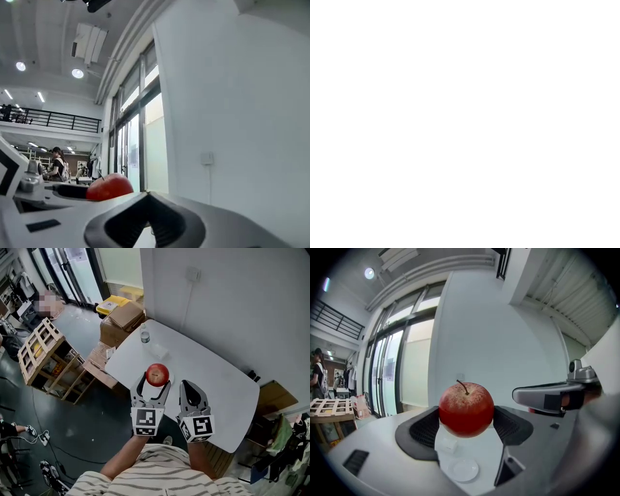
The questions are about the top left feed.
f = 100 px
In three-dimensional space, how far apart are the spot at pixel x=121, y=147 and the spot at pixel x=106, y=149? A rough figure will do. 5 ft
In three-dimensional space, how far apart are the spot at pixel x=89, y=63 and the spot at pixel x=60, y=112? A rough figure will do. 8 ft
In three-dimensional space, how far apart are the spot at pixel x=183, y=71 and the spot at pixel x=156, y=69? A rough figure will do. 5 ft
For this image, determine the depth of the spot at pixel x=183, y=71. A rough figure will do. 3 ft
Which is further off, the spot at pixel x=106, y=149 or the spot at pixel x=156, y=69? the spot at pixel x=106, y=149
